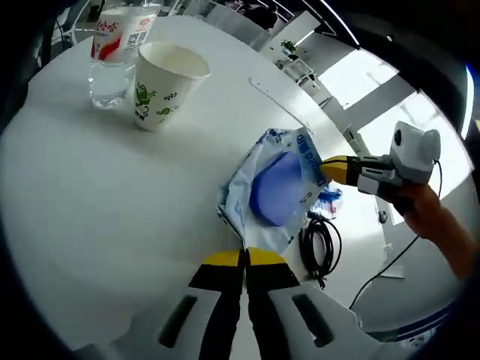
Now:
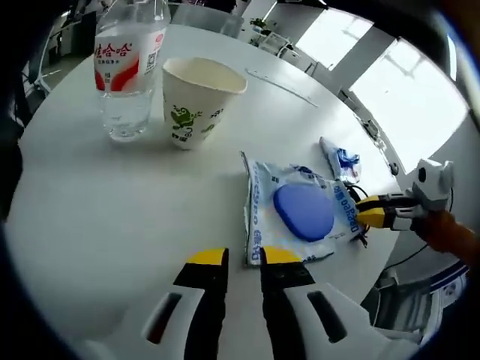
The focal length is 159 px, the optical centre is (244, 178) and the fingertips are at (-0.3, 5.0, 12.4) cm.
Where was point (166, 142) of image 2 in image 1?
[131, 118]
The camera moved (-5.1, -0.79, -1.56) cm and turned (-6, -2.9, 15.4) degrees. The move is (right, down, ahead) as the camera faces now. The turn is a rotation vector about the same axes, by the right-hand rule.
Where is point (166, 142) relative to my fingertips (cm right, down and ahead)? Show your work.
In image 1: (131, 118)
Lens distortion: too large to triangulate
Depth ≈ 15.0 cm
Right of the camera ≈ -8.2 cm
Down from the camera ≈ -3.8 cm
Offset = (right, down, depth) - fingertips = (-8.2, -3.8, 15.0) - (-0.3, 5.0, 12.4) = (-7.9, -8.8, 2.6) cm
Between the fingers? no
